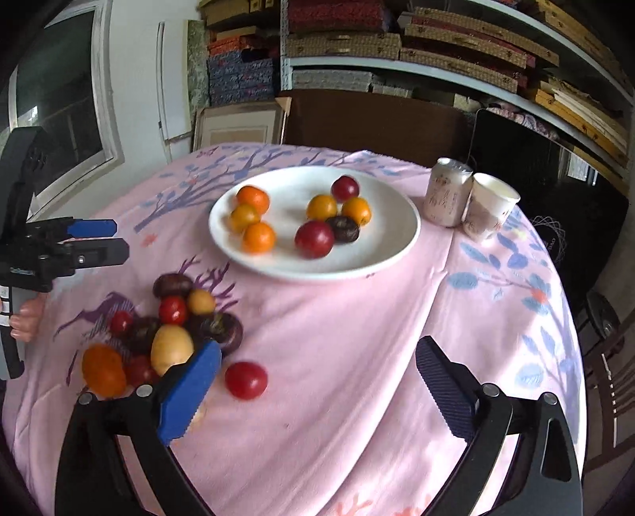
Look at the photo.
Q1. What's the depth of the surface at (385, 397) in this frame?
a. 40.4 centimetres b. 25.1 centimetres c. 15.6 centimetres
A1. c. 15.6 centimetres

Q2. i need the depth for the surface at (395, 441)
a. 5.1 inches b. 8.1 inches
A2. a. 5.1 inches

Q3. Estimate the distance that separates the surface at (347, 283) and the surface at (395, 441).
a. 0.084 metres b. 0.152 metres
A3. b. 0.152 metres

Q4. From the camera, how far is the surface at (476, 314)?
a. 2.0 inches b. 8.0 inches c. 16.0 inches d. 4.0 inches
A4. b. 8.0 inches

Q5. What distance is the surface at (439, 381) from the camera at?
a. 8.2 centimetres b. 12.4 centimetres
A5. a. 8.2 centimetres

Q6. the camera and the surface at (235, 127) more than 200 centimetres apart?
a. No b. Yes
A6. a. No

